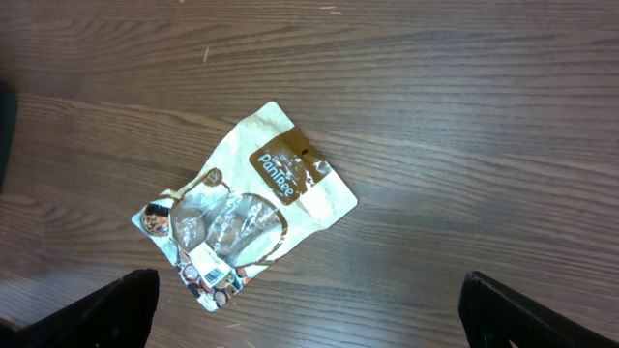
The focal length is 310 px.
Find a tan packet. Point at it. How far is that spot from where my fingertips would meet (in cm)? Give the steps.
Where the fingertips would meet: pixel (306, 287), depth: about 9.5 cm
Tan packet: pixel (267, 194), depth: about 34.5 cm
Ahead = object depth - fingertip depth = 34.5 - 9.5 = 25.0 cm
Right of the fingertips: about -4.3 cm
Down from the fingertips: about -1.0 cm
Total distance = sqrt(ahead^2 + right^2 + down^2) = sqrt(25.0^2 + (-4.3)^2 + (-1.0)^2) = 25.4 cm
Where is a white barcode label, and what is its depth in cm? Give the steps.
Location: (214, 269)
Edges: (197, 246), (220, 278)
Size in pixels = sqrt((220 - 197)^2 + (278 - 246)^2) = 39 px
True size: about 4.7 cm
Distance from the camera = focal length * true size / size in pixels = 310 * 4.7 / 39 = 37.4 cm
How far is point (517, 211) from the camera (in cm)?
30.0
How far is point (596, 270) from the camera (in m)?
0.280
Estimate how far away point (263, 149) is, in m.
0.353
